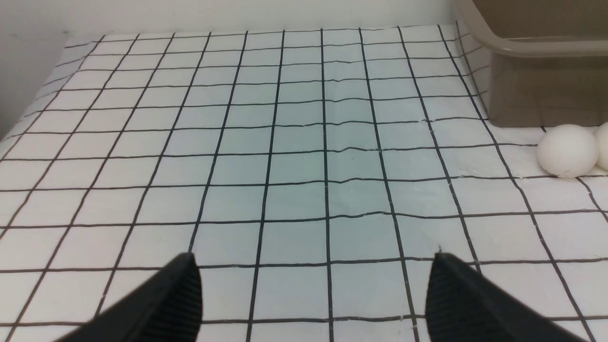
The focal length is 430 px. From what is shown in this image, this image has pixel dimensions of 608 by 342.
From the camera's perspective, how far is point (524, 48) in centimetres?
30.6

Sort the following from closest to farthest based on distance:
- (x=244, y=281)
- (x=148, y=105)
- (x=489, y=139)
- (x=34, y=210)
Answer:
(x=244, y=281) < (x=34, y=210) < (x=489, y=139) < (x=148, y=105)

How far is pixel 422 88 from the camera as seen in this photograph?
43.4 cm

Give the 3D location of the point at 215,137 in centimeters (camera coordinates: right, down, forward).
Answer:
(-8.1, -3.5, 38.3)

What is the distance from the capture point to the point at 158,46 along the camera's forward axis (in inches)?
20.50

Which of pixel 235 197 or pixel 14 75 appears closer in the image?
pixel 235 197

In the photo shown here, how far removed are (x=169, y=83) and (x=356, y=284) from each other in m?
0.31

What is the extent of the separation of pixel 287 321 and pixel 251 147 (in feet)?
0.55

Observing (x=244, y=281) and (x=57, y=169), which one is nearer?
(x=244, y=281)

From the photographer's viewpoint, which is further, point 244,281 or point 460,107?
point 460,107

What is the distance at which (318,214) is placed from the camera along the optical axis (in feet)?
1.02

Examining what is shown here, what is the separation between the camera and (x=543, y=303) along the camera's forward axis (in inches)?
10.00

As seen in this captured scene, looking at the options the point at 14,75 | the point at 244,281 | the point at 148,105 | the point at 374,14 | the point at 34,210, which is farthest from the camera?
the point at 14,75

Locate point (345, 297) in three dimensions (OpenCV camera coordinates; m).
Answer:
(0.024, 0.073, 0.261)

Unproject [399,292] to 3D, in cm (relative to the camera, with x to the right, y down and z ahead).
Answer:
(5.7, 7.1, 26.2)

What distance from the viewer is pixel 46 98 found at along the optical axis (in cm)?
44.1

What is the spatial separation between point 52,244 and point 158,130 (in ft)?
0.45

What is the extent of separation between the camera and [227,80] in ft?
1.50

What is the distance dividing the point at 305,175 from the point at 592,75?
23.1 centimetres

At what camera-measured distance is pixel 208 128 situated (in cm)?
39.5

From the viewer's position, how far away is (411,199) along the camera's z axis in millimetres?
319

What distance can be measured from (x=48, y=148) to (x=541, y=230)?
15.74 inches

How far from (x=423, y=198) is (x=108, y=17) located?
0.45 m
